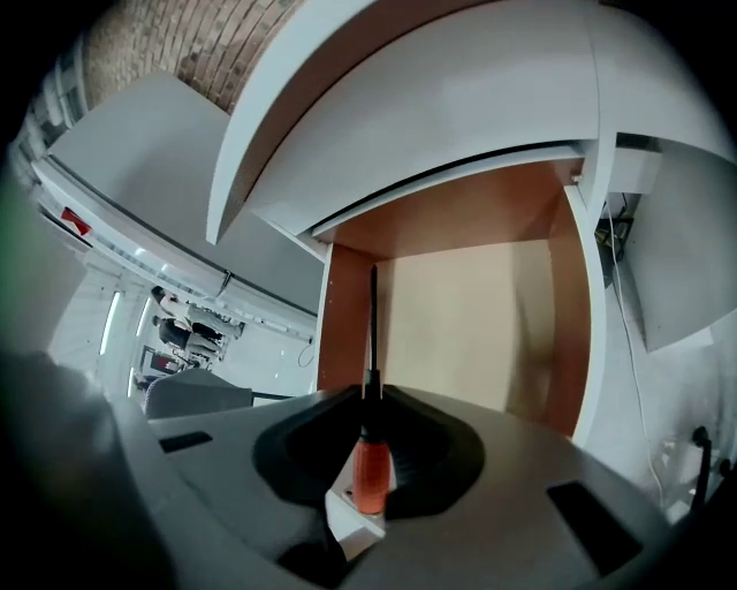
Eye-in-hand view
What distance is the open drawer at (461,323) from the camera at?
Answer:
approximately 20.5 centimetres
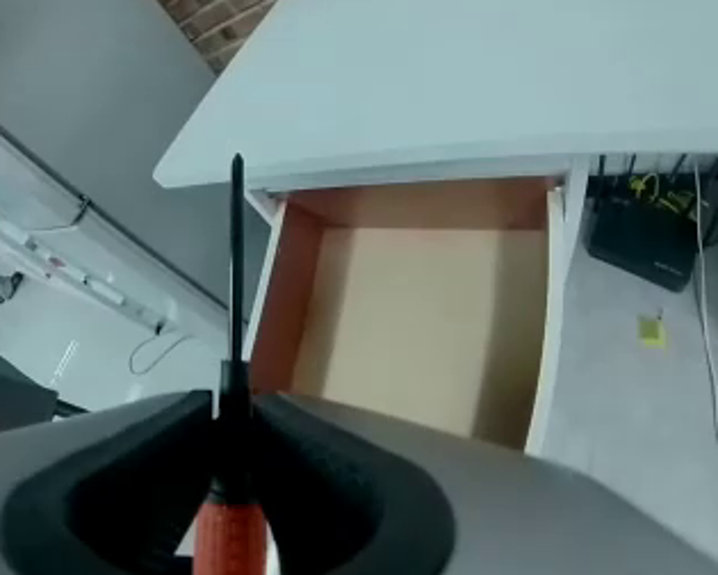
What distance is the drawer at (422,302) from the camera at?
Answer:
approximately 42.3 centimetres
